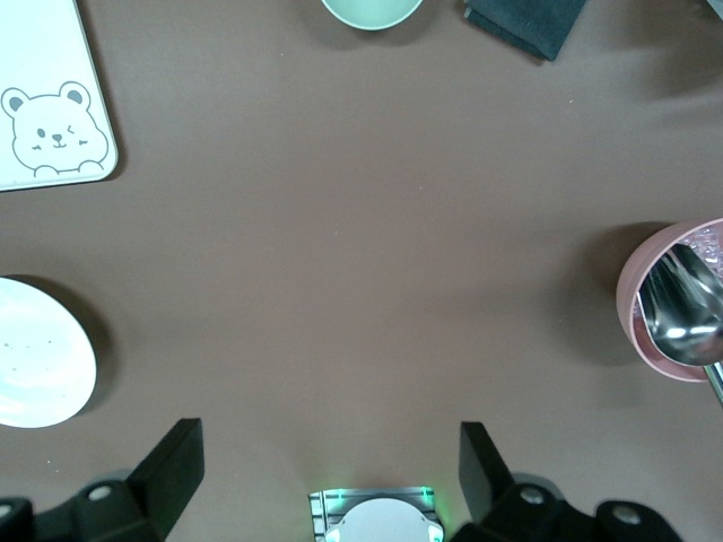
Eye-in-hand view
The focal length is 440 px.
Please give the horizontal and the vertical move that line up the jaws with the green bowl at pixel (369, 19). Tell me briefly. Move 20 millimeters right and 287 millimeters up.
Would the gripper still be short of the green bowl at pixel (369, 19) after advancing 500 millimeters in the direction it points? no
